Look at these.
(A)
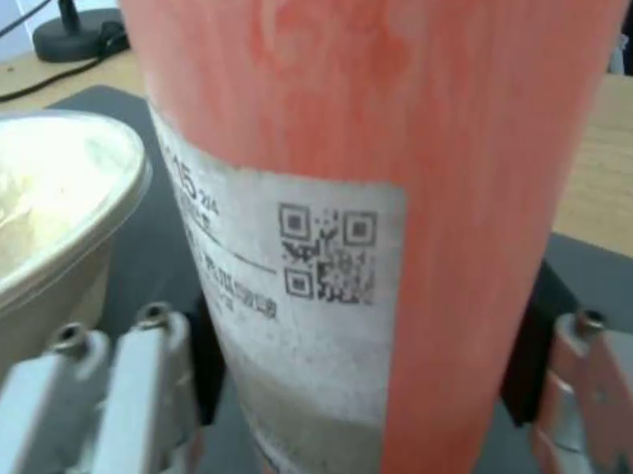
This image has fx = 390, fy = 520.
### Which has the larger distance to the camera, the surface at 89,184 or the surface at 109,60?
the surface at 109,60

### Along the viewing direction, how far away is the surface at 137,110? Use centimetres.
about 39.6 cm

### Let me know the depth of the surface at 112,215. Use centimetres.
about 17.3 cm

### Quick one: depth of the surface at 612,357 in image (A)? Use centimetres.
about 7.2 cm

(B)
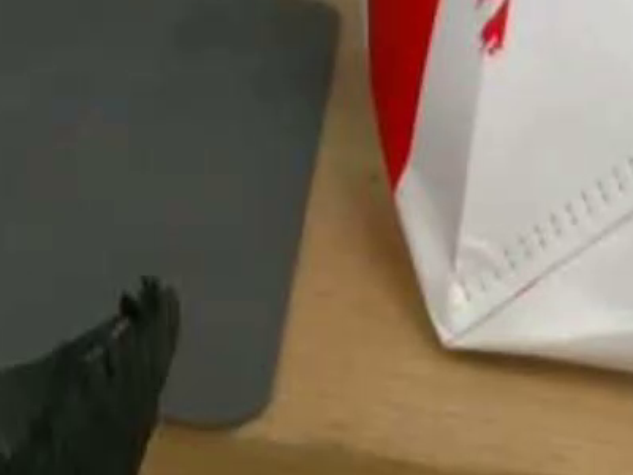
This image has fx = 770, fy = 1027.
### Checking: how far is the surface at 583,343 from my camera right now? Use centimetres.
about 20.9 cm

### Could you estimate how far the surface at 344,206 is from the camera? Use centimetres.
about 29.1 cm

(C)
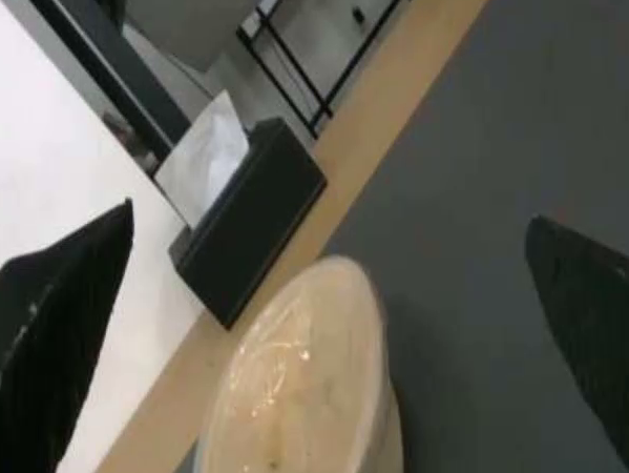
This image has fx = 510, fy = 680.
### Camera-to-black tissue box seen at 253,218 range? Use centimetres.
about 63.1 cm

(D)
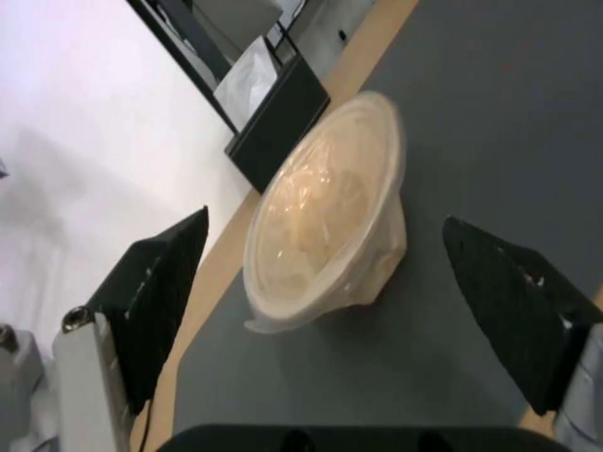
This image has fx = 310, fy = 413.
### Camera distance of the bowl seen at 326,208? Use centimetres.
about 29.2 cm

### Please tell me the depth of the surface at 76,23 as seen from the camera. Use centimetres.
about 56.8 cm

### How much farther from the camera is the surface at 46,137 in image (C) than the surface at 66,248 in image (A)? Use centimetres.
52.5 cm

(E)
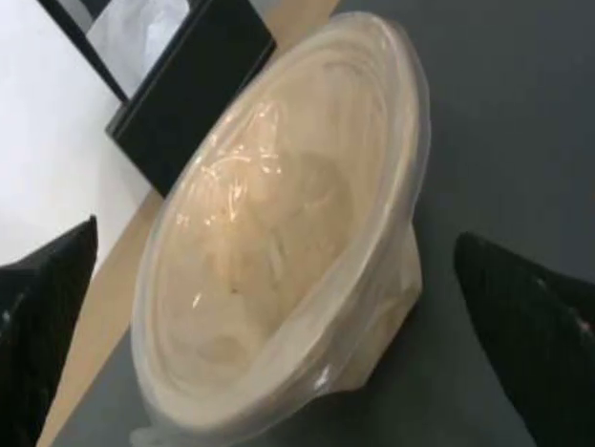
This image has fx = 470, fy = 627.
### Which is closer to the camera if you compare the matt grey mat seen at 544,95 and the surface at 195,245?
the matt grey mat seen at 544,95

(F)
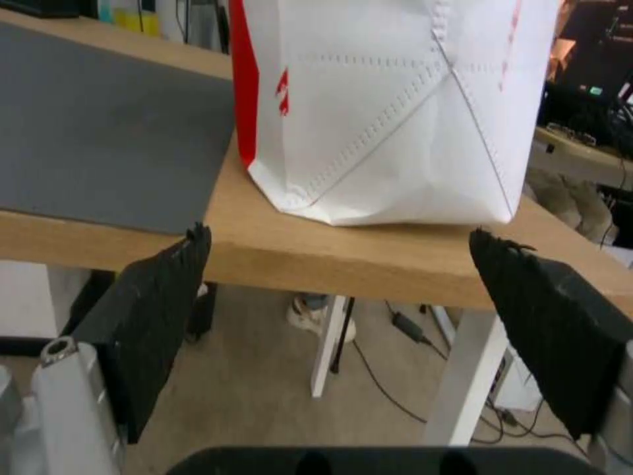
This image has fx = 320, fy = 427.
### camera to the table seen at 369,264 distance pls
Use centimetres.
about 19.4 cm

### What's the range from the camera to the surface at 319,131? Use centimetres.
about 20.6 cm

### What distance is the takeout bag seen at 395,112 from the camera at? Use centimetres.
about 20.4 cm

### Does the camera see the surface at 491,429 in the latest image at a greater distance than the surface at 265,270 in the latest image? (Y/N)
Y

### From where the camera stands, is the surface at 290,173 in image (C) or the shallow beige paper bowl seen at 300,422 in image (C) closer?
the shallow beige paper bowl seen at 300,422 in image (C)

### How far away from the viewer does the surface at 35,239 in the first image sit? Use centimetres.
about 20.6 cm

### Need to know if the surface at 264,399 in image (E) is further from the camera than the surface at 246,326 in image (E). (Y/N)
N

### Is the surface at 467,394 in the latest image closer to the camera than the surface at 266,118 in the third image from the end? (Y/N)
Y

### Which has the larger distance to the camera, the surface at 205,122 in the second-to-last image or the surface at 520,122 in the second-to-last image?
the surface at 205,122 in the second-to-last image

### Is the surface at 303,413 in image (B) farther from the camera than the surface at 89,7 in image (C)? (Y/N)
N

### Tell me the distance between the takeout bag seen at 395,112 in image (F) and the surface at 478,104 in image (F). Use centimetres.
about 5.7 cm

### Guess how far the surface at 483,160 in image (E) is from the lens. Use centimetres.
about 22.2 cm

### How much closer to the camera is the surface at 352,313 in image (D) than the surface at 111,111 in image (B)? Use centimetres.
9.2 cm

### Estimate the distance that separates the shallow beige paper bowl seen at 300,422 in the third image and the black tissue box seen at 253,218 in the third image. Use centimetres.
about 30.7 cm

